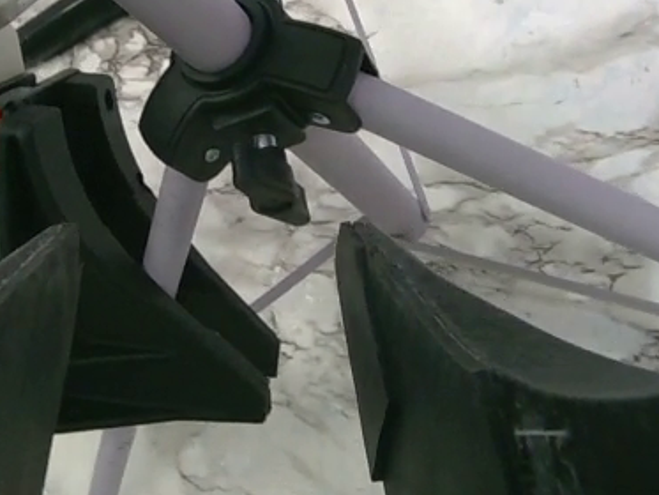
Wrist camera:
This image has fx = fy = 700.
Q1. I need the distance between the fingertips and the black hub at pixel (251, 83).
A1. My estimate: 40 millimeters.

